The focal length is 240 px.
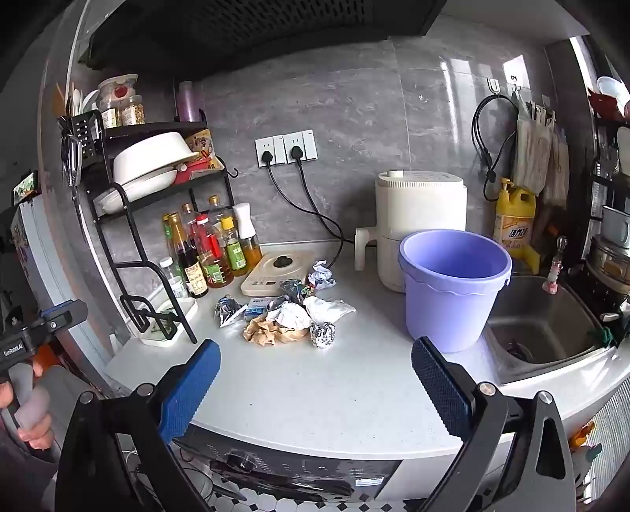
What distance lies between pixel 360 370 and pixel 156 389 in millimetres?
356

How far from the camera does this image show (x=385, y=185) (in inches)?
17.59

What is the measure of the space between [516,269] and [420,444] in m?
0.563

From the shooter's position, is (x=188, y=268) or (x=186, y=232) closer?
(x=188, y=268)

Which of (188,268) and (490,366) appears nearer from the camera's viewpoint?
(490,366)

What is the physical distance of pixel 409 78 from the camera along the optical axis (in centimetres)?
46.2

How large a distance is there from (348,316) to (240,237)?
16.24 inches

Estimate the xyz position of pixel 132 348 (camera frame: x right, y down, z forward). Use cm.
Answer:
(-46.6, 20.0, 46.0)

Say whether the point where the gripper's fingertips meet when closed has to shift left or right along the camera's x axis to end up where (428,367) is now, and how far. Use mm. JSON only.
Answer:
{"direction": "right", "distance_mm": 46}

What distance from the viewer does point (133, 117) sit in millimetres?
334

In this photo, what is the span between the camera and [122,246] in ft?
1.563

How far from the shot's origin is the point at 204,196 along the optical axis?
0.737m

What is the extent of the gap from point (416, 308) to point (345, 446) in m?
0.235

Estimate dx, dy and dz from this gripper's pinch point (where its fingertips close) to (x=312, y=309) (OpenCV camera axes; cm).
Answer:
(-0.7, 4.0, 33.4)

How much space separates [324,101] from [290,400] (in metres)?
0.696

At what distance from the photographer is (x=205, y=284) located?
659mm

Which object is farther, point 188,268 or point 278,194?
point 278,194

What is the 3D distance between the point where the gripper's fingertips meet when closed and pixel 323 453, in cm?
24.6

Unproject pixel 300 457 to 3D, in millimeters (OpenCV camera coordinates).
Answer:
(-24, 297, 297)

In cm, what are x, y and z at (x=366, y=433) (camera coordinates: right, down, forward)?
(7.0, 22.2, 26.8)

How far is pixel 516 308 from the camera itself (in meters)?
0.538

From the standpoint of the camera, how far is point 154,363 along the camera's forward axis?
419 mm

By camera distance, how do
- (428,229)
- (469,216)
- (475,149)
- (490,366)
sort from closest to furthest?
(490,366) < (428,229) < (475,149) < (469,216)

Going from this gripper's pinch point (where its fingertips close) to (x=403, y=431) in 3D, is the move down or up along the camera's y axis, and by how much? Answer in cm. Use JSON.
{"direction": "down", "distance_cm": 18.4}

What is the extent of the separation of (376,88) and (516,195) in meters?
0.494

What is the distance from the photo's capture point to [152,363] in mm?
416

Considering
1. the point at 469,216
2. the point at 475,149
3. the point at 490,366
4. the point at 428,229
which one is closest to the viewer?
the point at 490,366
